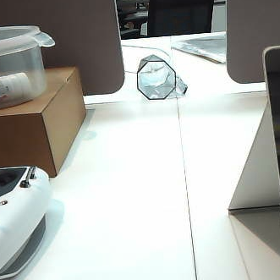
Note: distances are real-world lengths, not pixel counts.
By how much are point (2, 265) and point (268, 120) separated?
0.248 m

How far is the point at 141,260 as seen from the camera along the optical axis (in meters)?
0.351

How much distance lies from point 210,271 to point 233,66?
1.619 feet

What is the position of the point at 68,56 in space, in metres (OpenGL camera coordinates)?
(-0.130, 0.153, -0.726)

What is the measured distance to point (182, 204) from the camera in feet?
1.408

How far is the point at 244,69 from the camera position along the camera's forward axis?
0.732 m

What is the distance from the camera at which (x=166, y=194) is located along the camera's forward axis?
1.483 feet

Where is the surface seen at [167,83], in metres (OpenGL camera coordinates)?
(0.056, 0.116, -0.787)

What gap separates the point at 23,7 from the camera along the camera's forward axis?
2.261ft

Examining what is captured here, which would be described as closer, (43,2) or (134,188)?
(134,188)

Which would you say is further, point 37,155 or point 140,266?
point 37,155

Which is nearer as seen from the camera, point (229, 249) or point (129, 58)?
point (229, 249)

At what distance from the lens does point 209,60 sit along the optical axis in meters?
1.055

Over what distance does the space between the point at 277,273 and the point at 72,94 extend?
443 millimetres

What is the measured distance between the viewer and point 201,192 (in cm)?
44.7

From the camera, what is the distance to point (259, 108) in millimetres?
683

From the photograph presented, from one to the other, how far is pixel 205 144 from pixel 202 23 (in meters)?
2.283
